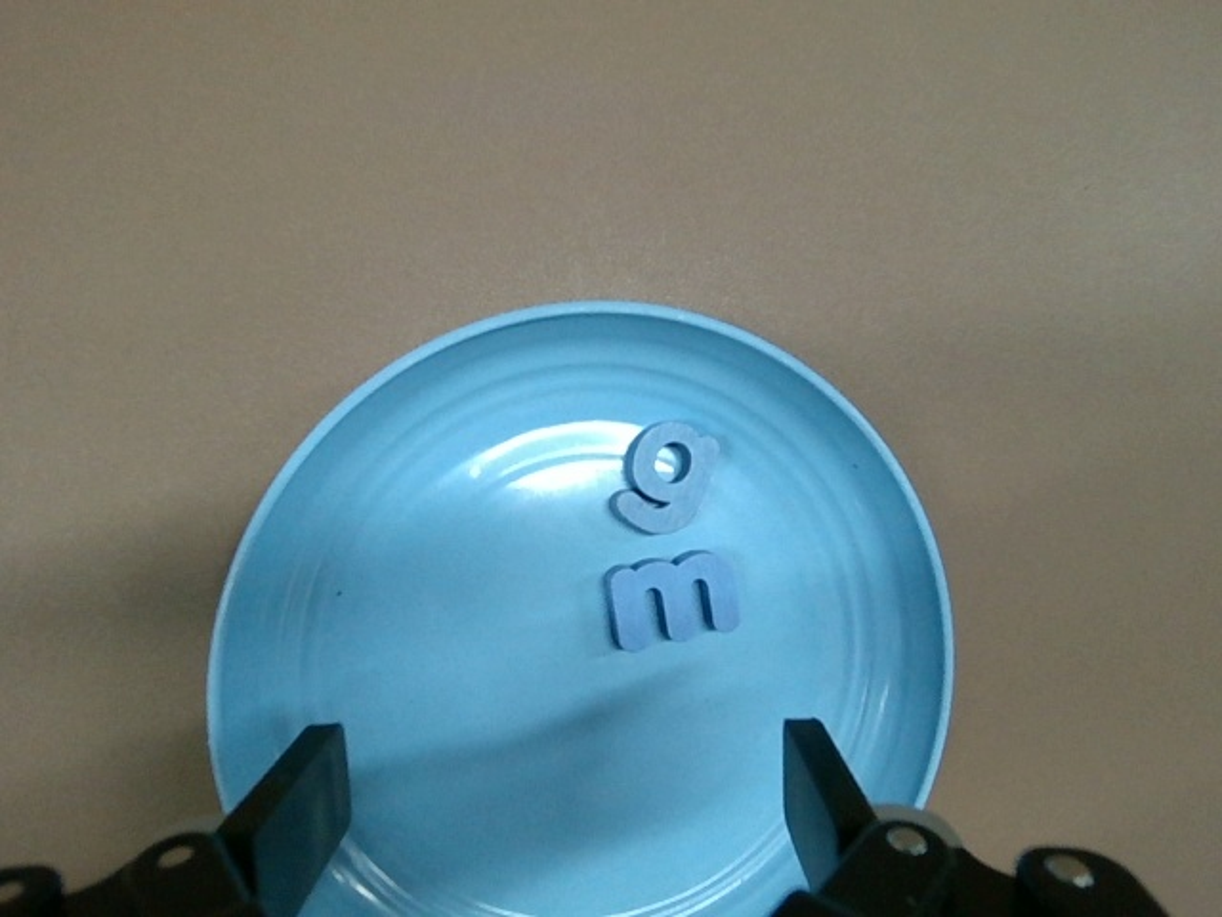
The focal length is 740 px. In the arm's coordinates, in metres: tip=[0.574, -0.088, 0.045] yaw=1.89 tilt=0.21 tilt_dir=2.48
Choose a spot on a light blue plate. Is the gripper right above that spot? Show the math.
Light blue plate: at (545, 768)
Where the gripper would land: (547, 674)
Gap right in the picture ≈ 0.000 m
Gap up in the picture ≈ -0.026 m
Picture right, in the arm's axes = (cos(yaw), sin(yaw)) = (cos(1.89), sin(1.89)) = (-0.314, 0.949)
Picture up, in the arm's axes = (-sin(yaw), cos(yaw)) = (-0.949, -0.314)
Move = gap right * picture right + gap up * picture up = 0.000 * (-0.314, 0.949) + (-0.026) * (-0.949, -0.314) = (0.025, 0.008) m
Goal = tip + move = (0.574, -0.088) + (0.025, 0.008) = (0.599, -0.080) m
Distance to move = sqrt(0.025^2 + 0.008^2) = 0.026 m
Lined up (within 0.02 m)? 0.026 >= 0.02, so no
